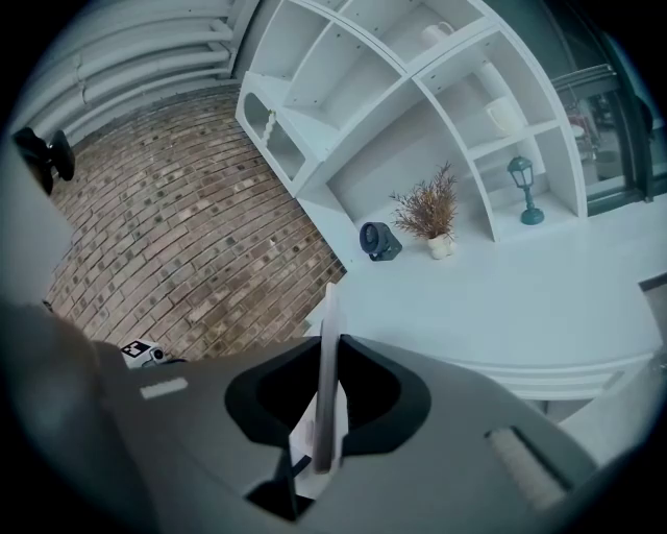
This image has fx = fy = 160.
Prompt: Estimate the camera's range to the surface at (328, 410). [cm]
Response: 7.0cm, roughly.

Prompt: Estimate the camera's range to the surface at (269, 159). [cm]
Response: 70.7cm, roughly.

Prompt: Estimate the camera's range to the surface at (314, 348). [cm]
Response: 9.2cm, roughly.

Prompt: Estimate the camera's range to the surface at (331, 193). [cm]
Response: 92.9cm, roughly.

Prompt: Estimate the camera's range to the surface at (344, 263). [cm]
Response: 89.0cm, roughly.

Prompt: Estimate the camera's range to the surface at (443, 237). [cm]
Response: 43.0cm, roughly.

